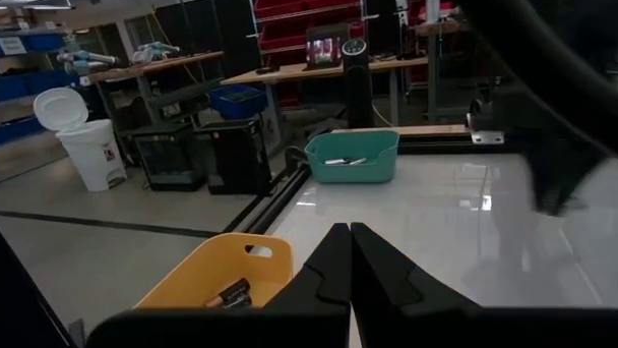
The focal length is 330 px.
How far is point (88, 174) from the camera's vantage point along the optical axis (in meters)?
3.10

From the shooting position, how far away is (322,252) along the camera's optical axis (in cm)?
8.1

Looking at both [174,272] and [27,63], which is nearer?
[174,272]

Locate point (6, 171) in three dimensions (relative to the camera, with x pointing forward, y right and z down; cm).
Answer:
(395.6, -359.4, -2.9)

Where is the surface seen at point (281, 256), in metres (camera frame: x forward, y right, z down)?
(0.326, -0.028, 0.082)

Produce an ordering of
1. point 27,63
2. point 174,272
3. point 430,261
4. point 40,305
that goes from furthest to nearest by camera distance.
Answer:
point 27,63 → point 40,305 → point 430,261 → point 174,272

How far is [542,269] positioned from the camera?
0.31m

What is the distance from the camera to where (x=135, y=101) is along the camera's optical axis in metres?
3.52

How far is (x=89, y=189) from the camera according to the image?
3.18 meters

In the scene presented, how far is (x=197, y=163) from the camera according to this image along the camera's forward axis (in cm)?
284.3

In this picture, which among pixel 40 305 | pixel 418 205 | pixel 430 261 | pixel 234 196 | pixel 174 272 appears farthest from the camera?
pixel 234 196

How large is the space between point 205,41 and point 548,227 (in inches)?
171.04

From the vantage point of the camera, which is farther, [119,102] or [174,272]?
[119,102]

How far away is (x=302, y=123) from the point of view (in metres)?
3.71

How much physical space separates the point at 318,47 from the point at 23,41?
394.8cm

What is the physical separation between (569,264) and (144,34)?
529.9cm

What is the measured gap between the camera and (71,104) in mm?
3152

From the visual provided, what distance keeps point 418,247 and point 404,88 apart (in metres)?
3.22

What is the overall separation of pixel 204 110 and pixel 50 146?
6.902ft

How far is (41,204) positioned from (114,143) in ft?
2.73

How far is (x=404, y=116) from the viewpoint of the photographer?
3.13 m

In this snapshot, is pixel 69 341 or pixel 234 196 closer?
pixel 69 341

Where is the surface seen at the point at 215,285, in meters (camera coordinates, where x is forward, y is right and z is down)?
(0.339, -0.096, 0.115)
